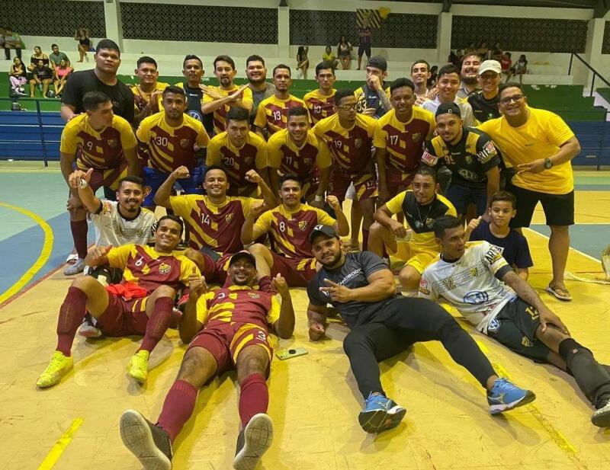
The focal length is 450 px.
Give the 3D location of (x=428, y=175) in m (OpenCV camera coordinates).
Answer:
(1.17, -0.56, 4.27)

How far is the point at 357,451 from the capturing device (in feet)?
8.06

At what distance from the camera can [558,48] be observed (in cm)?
2028

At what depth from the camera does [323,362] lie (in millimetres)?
3373

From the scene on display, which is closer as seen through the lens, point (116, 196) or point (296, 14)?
point (116, 196)

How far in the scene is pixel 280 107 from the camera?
19.3 feet

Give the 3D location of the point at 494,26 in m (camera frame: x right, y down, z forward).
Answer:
(8.41, -9.27, 19.97)

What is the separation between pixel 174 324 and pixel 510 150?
3.57 m

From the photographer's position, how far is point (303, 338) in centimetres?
373

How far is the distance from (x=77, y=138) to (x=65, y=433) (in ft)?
10.6

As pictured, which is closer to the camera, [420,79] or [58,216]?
[420,79]

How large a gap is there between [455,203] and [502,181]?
506 millimetres

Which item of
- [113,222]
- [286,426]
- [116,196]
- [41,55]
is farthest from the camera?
[41,55]

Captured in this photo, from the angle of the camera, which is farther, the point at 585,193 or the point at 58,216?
the point at 585,193

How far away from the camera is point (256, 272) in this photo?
12.8 feet

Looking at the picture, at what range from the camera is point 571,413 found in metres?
2.76

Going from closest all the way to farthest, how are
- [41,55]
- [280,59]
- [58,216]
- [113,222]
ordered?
1. [113,222]
2. [58,216]
3. [41,55]
4. [280,59]

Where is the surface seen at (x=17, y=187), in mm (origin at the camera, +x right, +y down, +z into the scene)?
(-6544, -1075, 10234)

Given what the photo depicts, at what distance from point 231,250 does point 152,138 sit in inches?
62.6

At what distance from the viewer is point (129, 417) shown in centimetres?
212

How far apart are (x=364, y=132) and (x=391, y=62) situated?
624 inches

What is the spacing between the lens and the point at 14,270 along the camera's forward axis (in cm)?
519

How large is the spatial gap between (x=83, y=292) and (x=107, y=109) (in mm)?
2244
